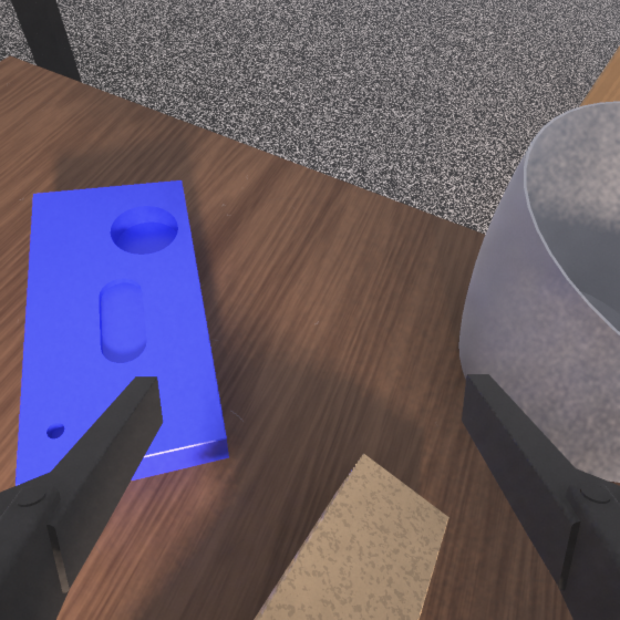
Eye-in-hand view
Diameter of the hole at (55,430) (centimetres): 0.7 cm
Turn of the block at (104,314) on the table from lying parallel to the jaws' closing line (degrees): 75 deg
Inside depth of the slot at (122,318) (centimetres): 0.4 cm
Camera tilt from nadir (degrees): 33 deg
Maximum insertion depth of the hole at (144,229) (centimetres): 1.3 cm
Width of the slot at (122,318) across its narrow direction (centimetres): 2.0 cm
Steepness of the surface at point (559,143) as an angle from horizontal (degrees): 86 deg
